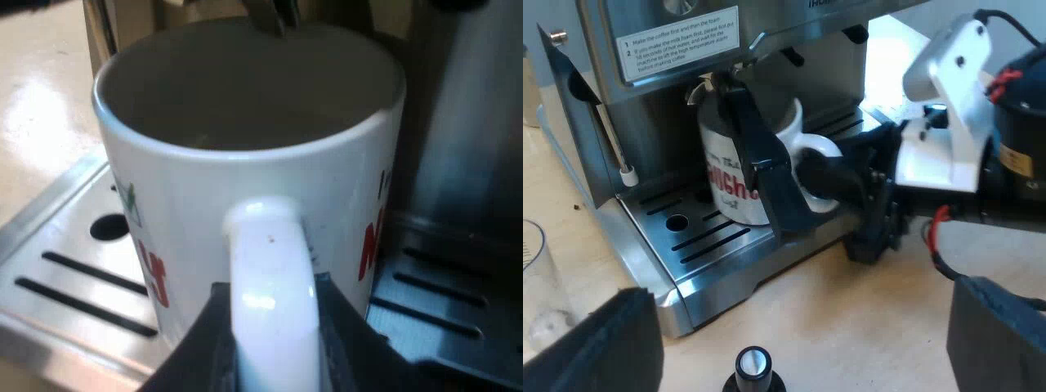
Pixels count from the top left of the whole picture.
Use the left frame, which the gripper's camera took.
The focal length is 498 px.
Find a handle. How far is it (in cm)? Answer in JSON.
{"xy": [269, 270], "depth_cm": 9.6}
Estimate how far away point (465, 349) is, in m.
0.181
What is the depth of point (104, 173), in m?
0.253
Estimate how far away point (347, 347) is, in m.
0.079
